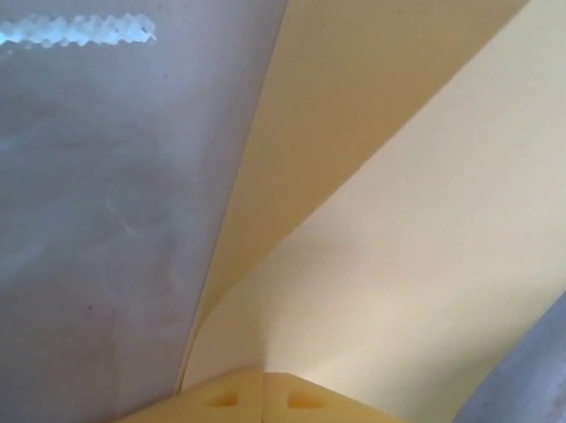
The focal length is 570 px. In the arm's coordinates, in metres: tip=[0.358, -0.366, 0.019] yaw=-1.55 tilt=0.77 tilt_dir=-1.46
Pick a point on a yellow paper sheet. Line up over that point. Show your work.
Yellow paper sheet: pixel (398, 295)
Where the gripper would land: (255, 393)
Gap right in the picture ≈ 0.037 m
Gap up in the picture ≈ 0.004 m
Picture right, in the arm's axes = (cos(yaw), sin(yaw)) = (cos(-1.55), sin(-1.55)) = (0.021, -1.000)
Picture up, in the arm's axes = (-sin(yaw), cos(yaw)) = (1.000, 0.021)
Move = gap right × picture right + gap up × picture up = 0.037 × (0.021, -1.000) + 0.004 × (1.000, 0.021) = (0.005, -0.037) m
Goal = tip + move = (0.358, -0.366) + (0.005, -0.037) = (0.363, -0.403) m
Distance to move = √(0.005² + (-0.037)²) = 0.037 m
Lined up before moving (within 0.02 m)? 0.037 ≥ 0.02, so no
